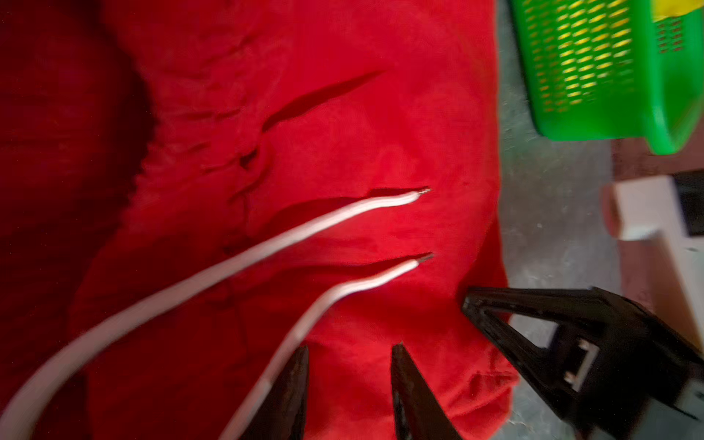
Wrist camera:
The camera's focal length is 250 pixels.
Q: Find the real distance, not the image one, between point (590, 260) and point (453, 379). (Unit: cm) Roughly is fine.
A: About 36 cm, straight-line.
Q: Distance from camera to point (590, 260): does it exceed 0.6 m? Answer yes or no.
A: no
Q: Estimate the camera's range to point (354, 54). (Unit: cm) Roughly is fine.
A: 13 cm, roughly.
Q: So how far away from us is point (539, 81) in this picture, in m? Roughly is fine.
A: It's 0.26 m away.
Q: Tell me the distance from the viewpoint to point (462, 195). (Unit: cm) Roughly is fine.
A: Its depth is about 18 cm.
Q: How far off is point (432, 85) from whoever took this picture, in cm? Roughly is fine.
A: The camera is 16 cm from point (432, 85).
